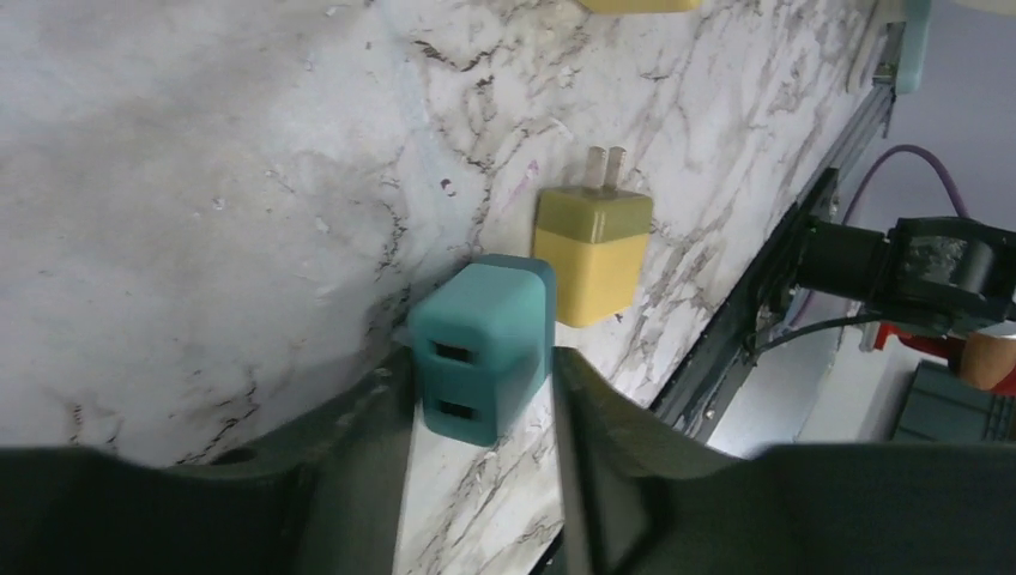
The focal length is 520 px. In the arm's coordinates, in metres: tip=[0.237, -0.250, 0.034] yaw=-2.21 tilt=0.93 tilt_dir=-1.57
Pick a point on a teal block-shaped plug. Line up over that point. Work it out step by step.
Teal block-shaped plug: pixel (481, 324)
Going straight down, the gripper lands at: (487, 359)
Error right in the image ~ -0.012 m
Error up in the image ~ 0.018 m
Image right, in the arm's axes = (cos(yaw), sin(yaw)) = (cos(-2.21), sin(-2.21)) = (-0.597, -0.803)
Image up, in the arm's axes = (-sin(yaw), cos(yaw)) = (0.803, -0.597)
Move = error right * image right + error up * image up = -0.012 * (-0.597, -0.803) + 0.018 * (0.803, -0.597) = (0.022, -0.001) m
New position = tip + move = (0.237, -0.250) + (0.022, -0.001) = (0.259, -0.251) m
Distance to move = sqrt(0.022**2 + (-0.001)**2) = 0.022 m
Already lined up (within 0.02 m)? 0.022 >= 0.02, so no
